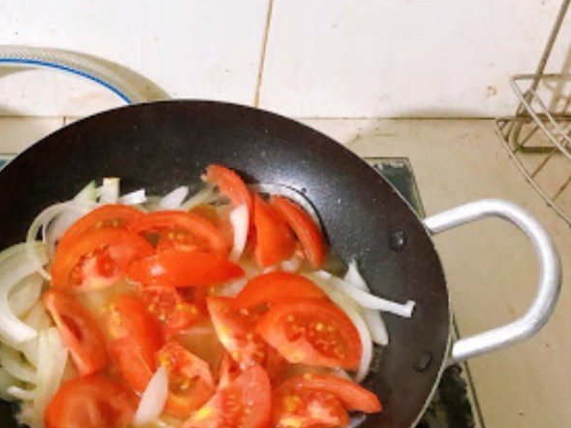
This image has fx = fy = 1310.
[INFO] depth at the tomato slice with seeds at pixel (183,269) (inches): 26.2
[INFO] measured depth of the black wok (inches): 29.3
[INFO] less depth (the food in pan vs point (200,86)): food in pan
[INFO] distance from camera to point (99,308) (inches): 27.1
[INFO] point (268,81) depth estimate (inches): 32.9
[INFO] the tomato slice with seeds at pixel (183,269) to the black wok at pixel (170,164) straight line (inches): 3.9
[INFO] real distance point (268,81) to the food in pan at pixel (179,342) (inches): 9.2
